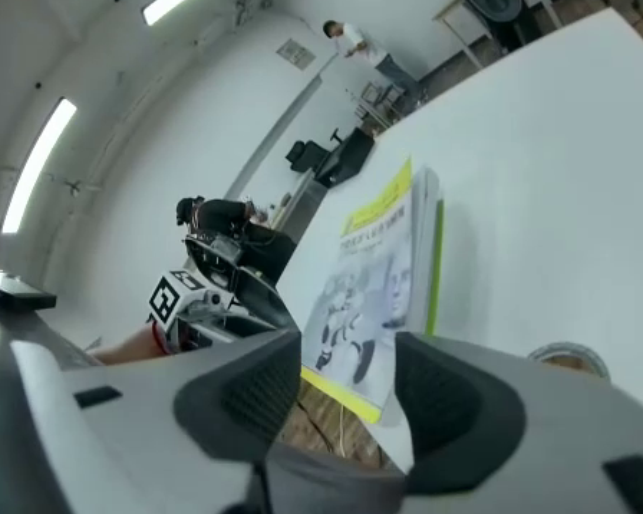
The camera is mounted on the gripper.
Which is at a greater distance from the camera, the surface at (157, 237) or the surface at (340, 398)? the surface at (157, 237)
Which is at a greater distance from the camera, the surface at (439, 45) or the surface at (320, 73)? the surface at (320, 73)
Which is at a greater distance from the camera, the surface at (193, 127) or the surface at (333, 30)? the surface at (193, 127)
How far from the camera would you say the surface at (144, 181) is? In feet, please. about 8 feet
I'm wondering how far the surface at (333, 30) is from the surface at (144, 181). In feet, please. about 10 feet
